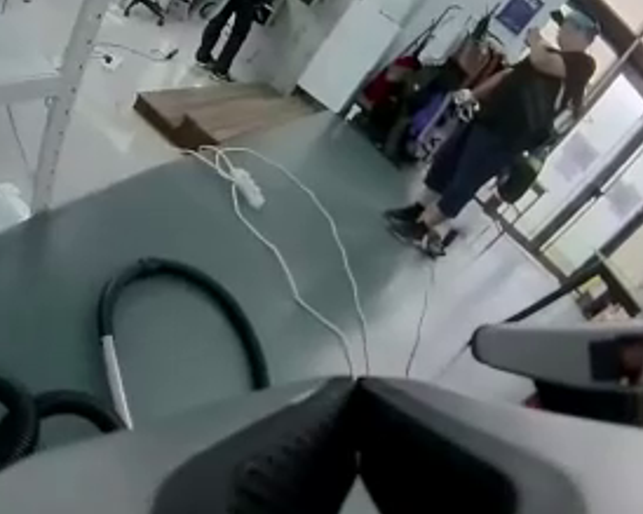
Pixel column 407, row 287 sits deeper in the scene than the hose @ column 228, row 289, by 0.7 m.
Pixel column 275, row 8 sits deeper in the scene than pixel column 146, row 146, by 1.2 m.
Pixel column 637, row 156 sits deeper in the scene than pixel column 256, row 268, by 2.0 m.
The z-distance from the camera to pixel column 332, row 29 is 2.9 m.
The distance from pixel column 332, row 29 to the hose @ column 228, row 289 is 2.9 m.
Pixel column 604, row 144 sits 3.3 m from the camera.
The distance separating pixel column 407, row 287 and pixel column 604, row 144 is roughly 3.6 m.
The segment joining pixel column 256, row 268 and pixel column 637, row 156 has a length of 4.6 m.
